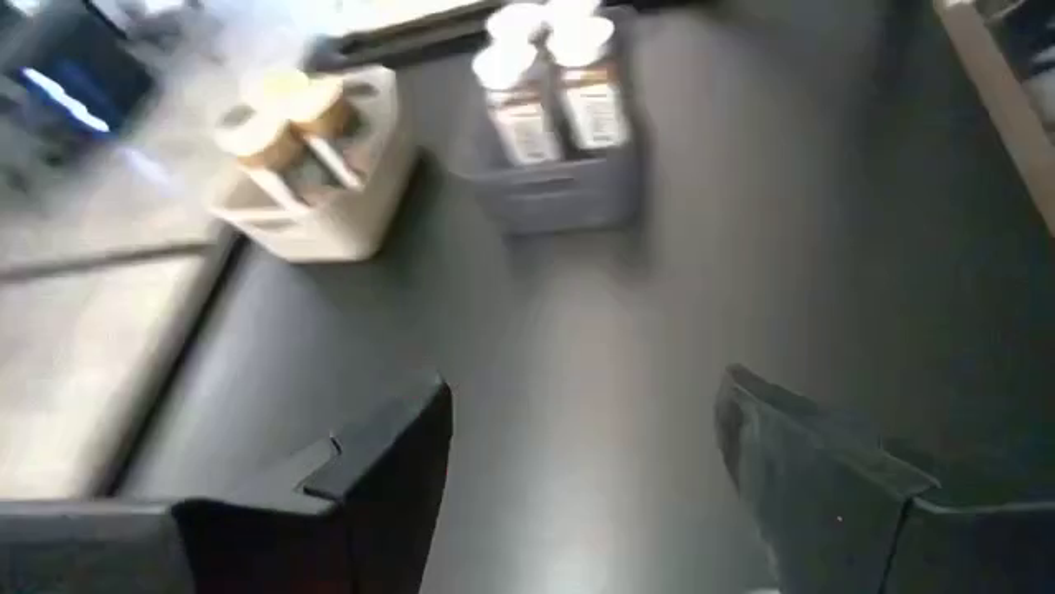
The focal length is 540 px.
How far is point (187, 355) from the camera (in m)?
0.52
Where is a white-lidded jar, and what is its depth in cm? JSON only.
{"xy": [503, 65], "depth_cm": 43.8}
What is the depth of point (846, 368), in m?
0.34
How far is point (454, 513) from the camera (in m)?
0.36
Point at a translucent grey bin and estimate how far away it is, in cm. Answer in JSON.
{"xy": [581, 192], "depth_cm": 40.5}
